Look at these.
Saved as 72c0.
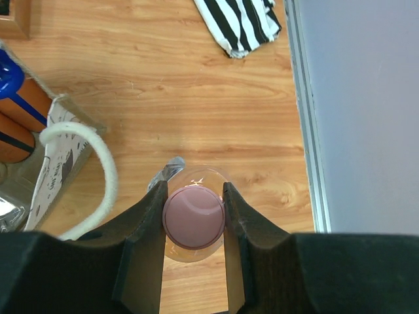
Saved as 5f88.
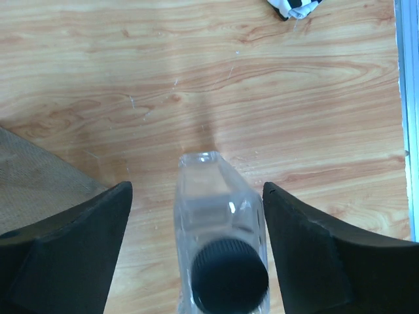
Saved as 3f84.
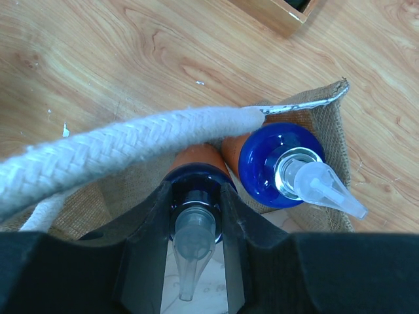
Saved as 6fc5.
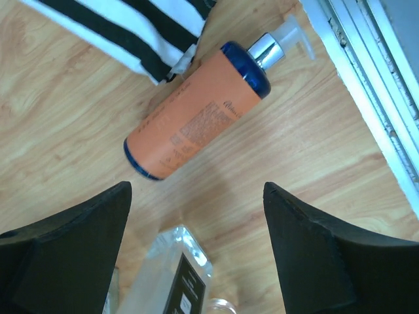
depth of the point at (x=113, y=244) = 12 cm
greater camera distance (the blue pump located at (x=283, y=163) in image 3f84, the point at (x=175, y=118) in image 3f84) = the blue pump located at (x=283, y=163) in image 3f84
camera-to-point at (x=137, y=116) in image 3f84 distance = 29 cm
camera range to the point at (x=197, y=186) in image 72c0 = 12 cm
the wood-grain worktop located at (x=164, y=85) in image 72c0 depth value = 44 cm
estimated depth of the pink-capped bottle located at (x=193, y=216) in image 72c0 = 12 cm
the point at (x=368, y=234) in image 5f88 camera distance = 8 cm
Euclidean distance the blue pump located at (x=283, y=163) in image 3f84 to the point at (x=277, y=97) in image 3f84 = 18 cm
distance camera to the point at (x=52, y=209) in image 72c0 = 36 cm
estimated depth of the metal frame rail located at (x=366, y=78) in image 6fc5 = 25 cm
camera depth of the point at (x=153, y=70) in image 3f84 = 28 cm
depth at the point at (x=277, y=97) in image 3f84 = 29 cm
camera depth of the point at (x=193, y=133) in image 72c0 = 44 cm
